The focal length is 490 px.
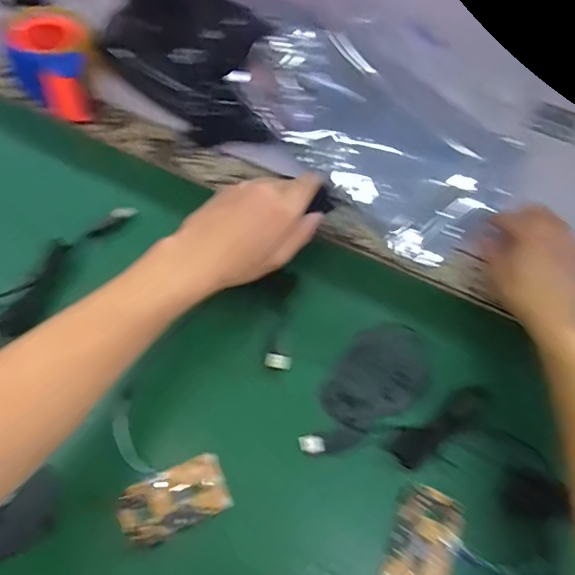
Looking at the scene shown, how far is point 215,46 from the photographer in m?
0.600

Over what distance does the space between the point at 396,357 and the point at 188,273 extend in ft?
0.696

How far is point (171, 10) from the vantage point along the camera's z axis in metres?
0.571

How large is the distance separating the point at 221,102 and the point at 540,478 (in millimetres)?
494

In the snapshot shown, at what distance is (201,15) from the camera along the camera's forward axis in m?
0.577

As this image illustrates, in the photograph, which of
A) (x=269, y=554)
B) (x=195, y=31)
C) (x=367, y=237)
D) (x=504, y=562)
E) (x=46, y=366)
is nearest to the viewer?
(x=46, y=366)

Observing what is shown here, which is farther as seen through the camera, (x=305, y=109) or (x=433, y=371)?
(x=305, y=109)

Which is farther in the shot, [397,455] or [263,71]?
[263,71]

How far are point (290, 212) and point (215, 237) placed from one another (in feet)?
0.232

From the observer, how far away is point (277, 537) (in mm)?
454

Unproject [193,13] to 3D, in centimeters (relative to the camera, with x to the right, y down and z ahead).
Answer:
(-11.0, -32.1, 57.2)

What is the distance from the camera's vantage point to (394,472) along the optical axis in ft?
1.400

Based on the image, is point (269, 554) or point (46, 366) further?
point (269, 554)

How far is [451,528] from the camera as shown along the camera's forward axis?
391 mm

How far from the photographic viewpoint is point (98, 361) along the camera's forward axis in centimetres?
32.6

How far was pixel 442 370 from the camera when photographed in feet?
1.500

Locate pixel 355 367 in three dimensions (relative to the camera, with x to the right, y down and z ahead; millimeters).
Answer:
(62, 74, 450)

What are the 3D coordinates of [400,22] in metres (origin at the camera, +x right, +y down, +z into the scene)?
(0.141, -0.331, 0.612)

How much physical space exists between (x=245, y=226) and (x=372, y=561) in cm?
30.0

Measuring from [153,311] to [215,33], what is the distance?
406 mm

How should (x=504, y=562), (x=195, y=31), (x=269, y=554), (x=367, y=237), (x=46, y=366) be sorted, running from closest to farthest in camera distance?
1. (x=46, y=366)
2. (x=504, y=562)
3. (x=269, y=554)
4. (x=367, y=237)
5. (x=195, y=31)

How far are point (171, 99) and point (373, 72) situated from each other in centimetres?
24.5

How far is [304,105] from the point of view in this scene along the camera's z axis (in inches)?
21.63
